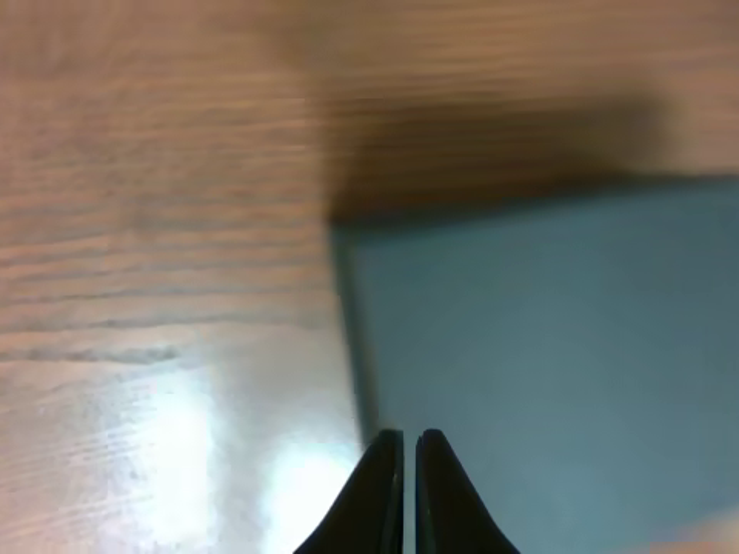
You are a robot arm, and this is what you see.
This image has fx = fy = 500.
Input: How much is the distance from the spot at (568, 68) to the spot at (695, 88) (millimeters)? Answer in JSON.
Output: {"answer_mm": 95}
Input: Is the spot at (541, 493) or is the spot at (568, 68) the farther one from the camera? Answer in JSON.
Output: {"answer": "spot at (568, 68)"}
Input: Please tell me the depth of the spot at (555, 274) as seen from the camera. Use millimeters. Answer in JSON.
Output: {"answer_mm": 210}
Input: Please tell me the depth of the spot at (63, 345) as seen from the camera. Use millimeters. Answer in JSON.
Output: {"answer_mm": 261}
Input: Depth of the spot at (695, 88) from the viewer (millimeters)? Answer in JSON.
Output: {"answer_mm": 306}
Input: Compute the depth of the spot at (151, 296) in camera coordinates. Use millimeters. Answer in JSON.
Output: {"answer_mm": 264}
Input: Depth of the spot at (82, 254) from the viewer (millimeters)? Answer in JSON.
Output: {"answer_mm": 254}
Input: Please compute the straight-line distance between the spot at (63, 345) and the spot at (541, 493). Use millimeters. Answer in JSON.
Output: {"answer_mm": 245}
